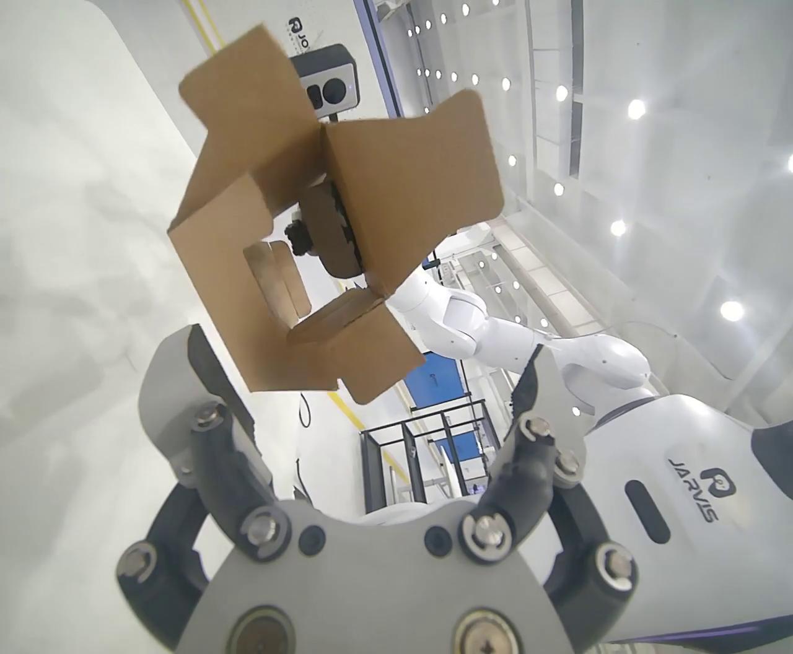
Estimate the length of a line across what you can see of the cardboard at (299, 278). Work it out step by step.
Real size ≈ 12.0 cm
Edges: (266, 390), (348, 121)
Size in pixels = √((348 - 266)² + (390 - 121)²) = 281 px
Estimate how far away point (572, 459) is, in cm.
7.6
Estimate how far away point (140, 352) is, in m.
0.272
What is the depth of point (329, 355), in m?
0.132
